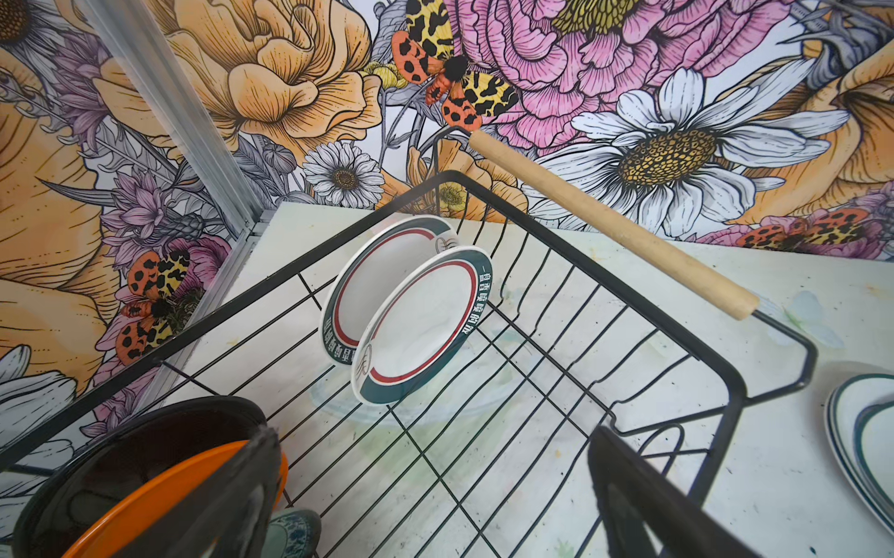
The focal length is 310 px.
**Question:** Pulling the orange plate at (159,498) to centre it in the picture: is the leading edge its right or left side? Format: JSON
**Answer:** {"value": "right"}

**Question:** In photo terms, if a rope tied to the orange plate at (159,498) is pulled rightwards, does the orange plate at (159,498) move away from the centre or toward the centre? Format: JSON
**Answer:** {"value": "toward the centre"}

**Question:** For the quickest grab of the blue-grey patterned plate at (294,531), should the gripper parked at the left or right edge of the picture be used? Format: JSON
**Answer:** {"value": "left"}

